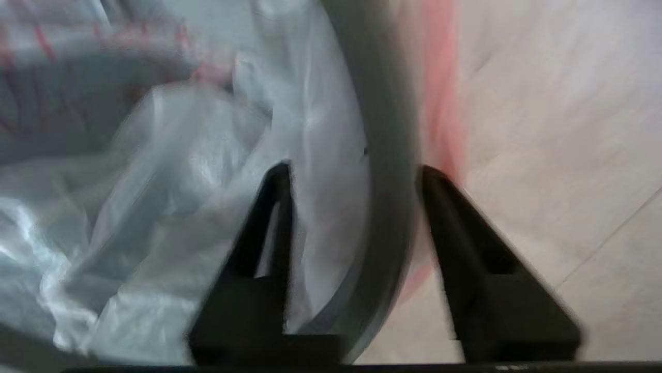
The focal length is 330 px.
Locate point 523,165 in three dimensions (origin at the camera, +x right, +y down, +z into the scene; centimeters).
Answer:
(20.5, -2.3, 35.0)

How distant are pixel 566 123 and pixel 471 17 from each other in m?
0.14

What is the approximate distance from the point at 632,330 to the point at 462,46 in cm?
45.1

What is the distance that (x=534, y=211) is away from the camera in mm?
374

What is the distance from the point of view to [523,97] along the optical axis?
31.4 cm

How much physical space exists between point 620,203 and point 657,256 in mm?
92

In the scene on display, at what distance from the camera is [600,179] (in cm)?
34.2

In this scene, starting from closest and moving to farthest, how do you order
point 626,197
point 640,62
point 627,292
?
point 640,62 < point 626,197 < point 627,292

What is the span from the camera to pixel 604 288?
41.1 cm

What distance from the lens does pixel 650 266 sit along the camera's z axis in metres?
0.38

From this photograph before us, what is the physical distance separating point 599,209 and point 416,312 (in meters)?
0.27

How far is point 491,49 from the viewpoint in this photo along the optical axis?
299mm

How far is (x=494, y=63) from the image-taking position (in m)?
0.30

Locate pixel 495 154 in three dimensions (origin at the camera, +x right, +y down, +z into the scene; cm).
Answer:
(17.5, -3.5, 34.9)

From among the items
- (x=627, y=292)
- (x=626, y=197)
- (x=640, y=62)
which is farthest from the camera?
(x=627, y=292)

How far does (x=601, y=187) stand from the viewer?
346 mm

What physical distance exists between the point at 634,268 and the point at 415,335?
0.30 m

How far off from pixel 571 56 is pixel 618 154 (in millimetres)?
117

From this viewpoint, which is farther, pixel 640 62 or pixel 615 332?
pixel 615 332

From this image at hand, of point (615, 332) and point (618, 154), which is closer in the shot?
point (618, 154)

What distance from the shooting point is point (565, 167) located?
0.34 m

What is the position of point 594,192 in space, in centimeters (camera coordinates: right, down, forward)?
(28.4, 0.7, 35.1)

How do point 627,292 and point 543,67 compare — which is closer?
point 543,67
